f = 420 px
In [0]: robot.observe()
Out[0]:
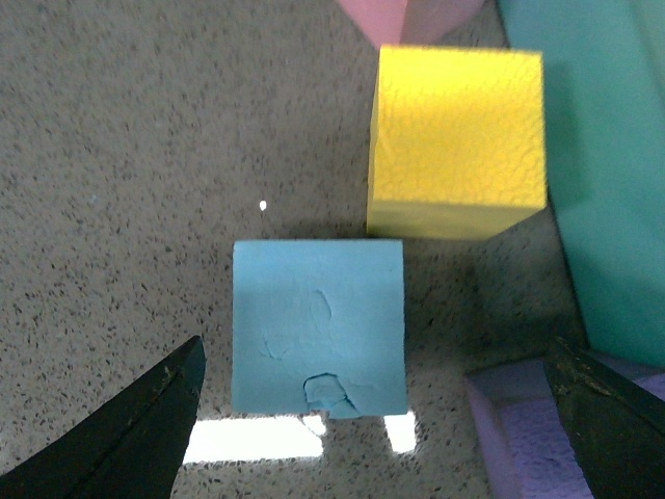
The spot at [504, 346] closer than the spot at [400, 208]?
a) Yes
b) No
b) No
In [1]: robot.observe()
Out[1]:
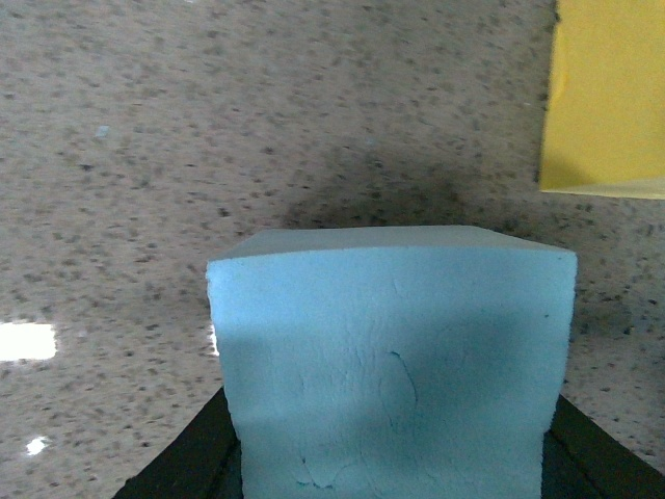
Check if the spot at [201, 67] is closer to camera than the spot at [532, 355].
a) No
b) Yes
a) No
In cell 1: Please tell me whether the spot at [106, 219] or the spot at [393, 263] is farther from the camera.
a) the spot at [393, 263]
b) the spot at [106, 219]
b) the spot at [106, 219]
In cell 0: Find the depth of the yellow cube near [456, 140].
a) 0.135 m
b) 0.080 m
a) 0.135 m
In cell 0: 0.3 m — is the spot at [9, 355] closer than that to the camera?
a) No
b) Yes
b) Yes
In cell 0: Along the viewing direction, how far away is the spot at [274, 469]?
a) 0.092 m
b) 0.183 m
b) 0.183 m
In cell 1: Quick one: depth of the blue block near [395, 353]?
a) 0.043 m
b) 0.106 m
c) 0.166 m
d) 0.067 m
d) 0.067 m
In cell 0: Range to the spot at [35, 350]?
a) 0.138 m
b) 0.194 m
b) 0.194 m
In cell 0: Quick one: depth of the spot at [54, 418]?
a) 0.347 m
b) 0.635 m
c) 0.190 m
c) 0.190 m
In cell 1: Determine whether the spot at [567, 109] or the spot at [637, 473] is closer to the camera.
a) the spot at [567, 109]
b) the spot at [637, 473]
b) the spot at [637, 473]
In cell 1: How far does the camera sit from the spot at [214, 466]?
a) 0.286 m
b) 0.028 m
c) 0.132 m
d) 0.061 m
d) 0.061 m
